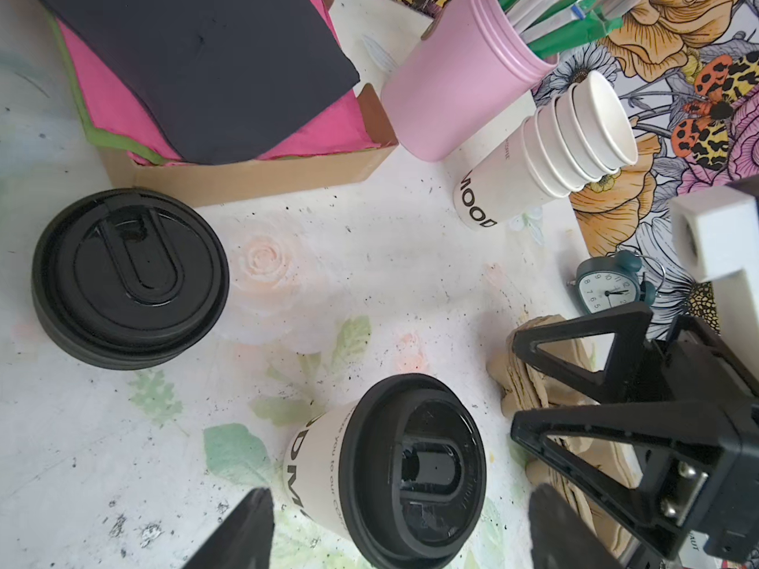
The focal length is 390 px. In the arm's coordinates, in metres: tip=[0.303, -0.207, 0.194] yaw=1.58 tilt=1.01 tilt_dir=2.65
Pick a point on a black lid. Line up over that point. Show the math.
Black lid: at (130, 266)
Spot straight below the gripper: (217, 476)
Offset right in the image: about -0.066 m
Offset up in the image: about 0.093 m
Image right, in the arm's axes = (cos(yaw), sin(yaw)) = (cos(1.58), sin(1.58)) = (-0.009, 1.000)
Image up, in the arm's axes = (-sin(yaw), cos(yaw)) = (-1.000, -0.009)
Move = offset right * image right + offset up * image up = -0.066 * (-0.009, 1.000) + 0.093 * (-1.000, -0.009) = (-0.092, -0.067) m
Goal = tip + move = (0.303, -0.207) + (-0.092, -0.067) = (0.211, -0.274) m
Distance to move = sqrt((-0.092)^2 + (-0.067)^2) = 0.114 m
Lined up before moving (within 0.02 m)? 0.114 >= 0.02, so no
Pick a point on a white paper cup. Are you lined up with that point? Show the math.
White paper cup: at (604, 122)
Spot straight below the gripper: (217, 476)
Offset right in the image: about 0.232 m
Offset up in the image: about 0.261 m
Image right, in the arm's axes = (cos(yaw), sin(yaw)) = (cos(1.58), sin(1.58)) = (-0.009, 1.000)
Image up, in the arm's axes = (-sin(yaw), cos(yaw)) = (-1.000, -0.009)
Move = offset right * image right + offset up * image up = 0.232 * (-0.009, 1.000) + 0.261 * (-1.000, -0.009) = (-0.263, 0.230) m
Goal = tip + move = (0.303, -0.207) + (-0.263, 0.230) = (0.040, 0.023) m
Distance to move = sqrt((-0.263)^2 + 0.230^2) = 0.349 m
Lined up (within 0.02 m)? 0.349 >= 0.02, so no
